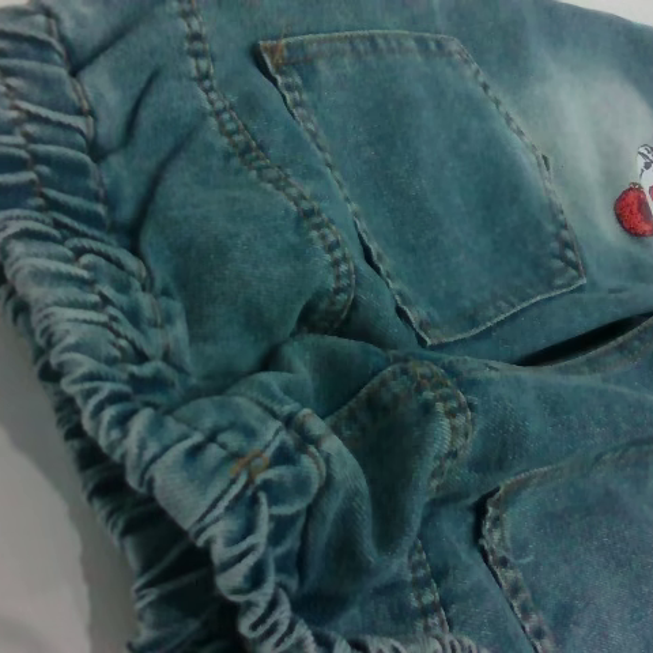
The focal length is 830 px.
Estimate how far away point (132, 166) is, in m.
0.215
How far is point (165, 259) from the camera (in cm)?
20.5
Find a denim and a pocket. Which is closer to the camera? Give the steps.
Denim: at (370, 370), depth ≈ 21.9 cm
Pocket: at (442, 182), depth ≈ 29.0 cm
Comparison: 21.9 < 29.0
Answer: denim
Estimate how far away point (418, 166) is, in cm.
28.7
